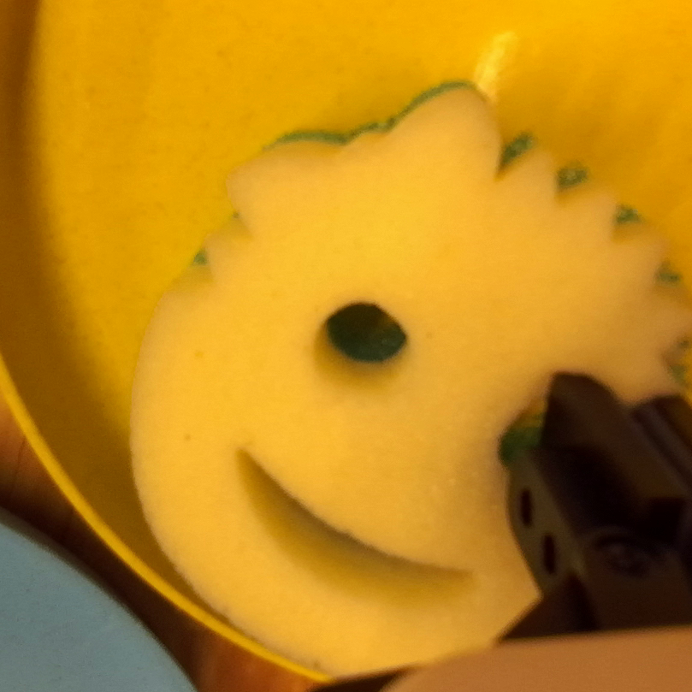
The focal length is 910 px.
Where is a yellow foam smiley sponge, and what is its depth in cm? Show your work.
Position in the image: (422, 277)
Endpoints: (226, 618), (540, 150)
Span in pixels = √((540 - 226)² + (618 - 150)²) = 564 px
Actual span ≈ 9.4 cm
Depth = focal length × actual span / span in pixels = 910 × 9.4 / 564 = 15.2 cm
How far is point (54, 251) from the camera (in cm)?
17.8
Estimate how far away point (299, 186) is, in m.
0.14
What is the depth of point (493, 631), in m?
0.16
